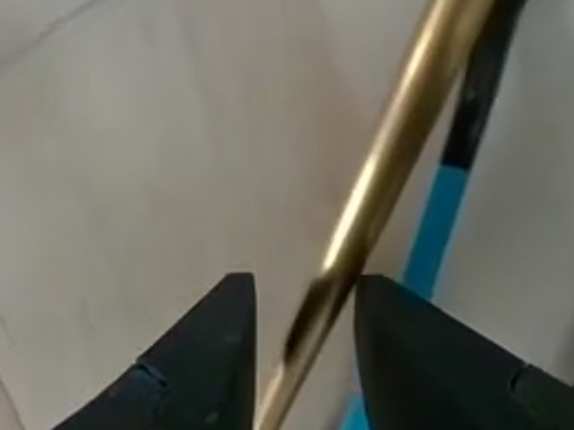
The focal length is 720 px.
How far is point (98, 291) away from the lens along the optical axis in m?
0.129

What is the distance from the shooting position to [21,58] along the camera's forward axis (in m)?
0.121

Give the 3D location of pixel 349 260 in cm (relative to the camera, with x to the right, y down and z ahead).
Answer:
(1.0, 0.7, 11.9)

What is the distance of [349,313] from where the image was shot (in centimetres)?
12.9

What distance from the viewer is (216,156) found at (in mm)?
125

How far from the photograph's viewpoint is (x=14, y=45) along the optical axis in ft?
0.397

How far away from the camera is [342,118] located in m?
0.124

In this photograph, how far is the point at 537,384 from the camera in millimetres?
72

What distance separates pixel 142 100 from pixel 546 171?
0.231 ft

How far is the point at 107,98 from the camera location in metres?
0.123

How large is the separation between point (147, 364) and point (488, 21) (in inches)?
3.05

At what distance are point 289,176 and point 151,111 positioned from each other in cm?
2.6

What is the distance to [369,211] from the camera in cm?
11.7

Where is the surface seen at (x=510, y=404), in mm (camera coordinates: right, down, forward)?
(20, 17, 68)

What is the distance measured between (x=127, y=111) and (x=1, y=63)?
24 mm

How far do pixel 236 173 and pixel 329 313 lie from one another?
2.9 cm

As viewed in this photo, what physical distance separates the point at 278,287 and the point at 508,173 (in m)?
0.044

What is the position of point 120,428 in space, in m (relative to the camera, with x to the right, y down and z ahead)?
(-0.014, 0.018, 0.061)
